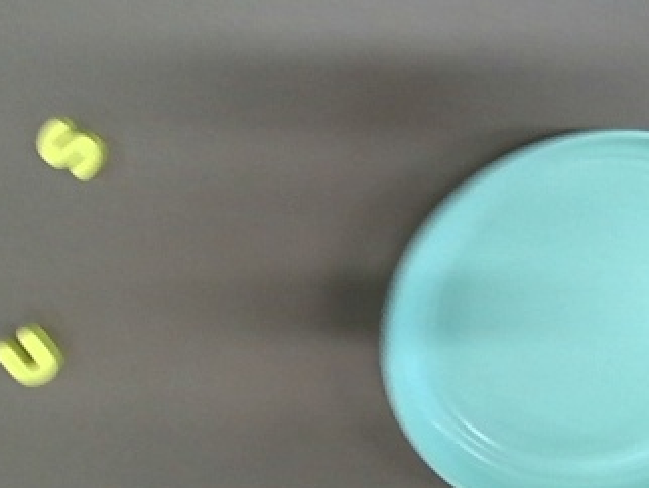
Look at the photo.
**what depth is pixel (426,190) at**
approximately 34.7 centimetres

**Find the distance between pixel (521,176) and the camera.**
approximately 32.8 centimetres

**How far into the scene is the green plate located at (609,325), counting from the camera?**
approximately 35.4 centimetres

**How far from the camera would you say pixel (583,337) is?**
approximately 35.7 centimetres

**How much distance separates the camera from pixel (79,414)?**
approximately 39.8 centimetres

**does the camera sit more than 26 centimetres from pixel (543,297)**
yes

**Using depth, how far is pixel (154,23) from the green plate located at (609,325)?**
approximately 24.2 centimetres

